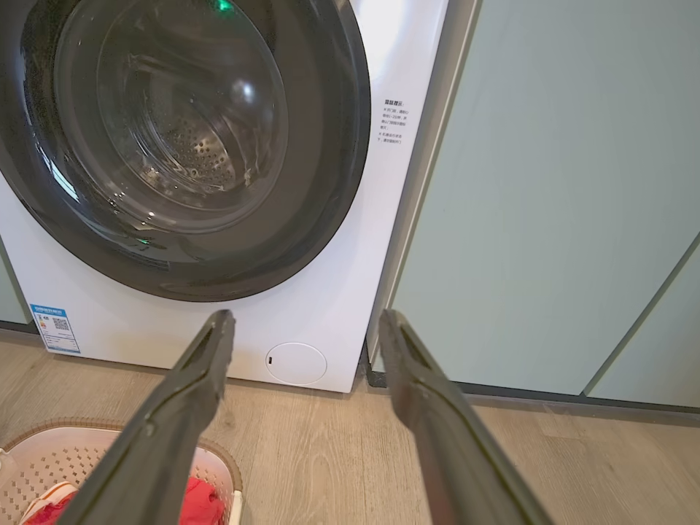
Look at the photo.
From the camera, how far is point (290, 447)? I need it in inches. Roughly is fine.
24 inches
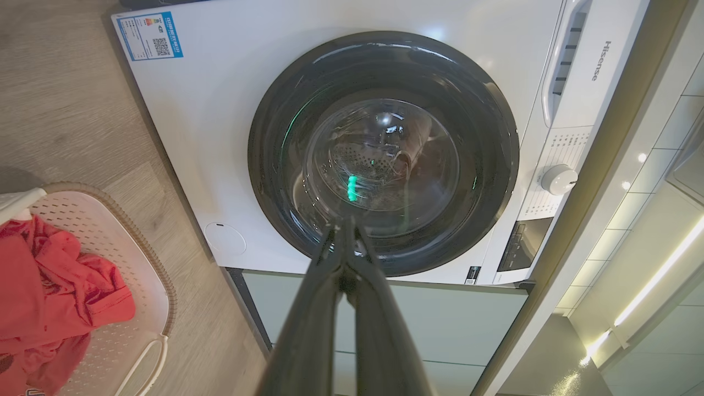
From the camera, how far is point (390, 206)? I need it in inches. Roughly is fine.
23 inches
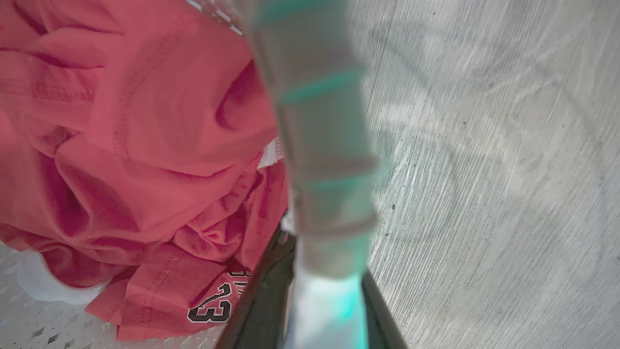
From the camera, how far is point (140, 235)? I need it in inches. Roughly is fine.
7 inches
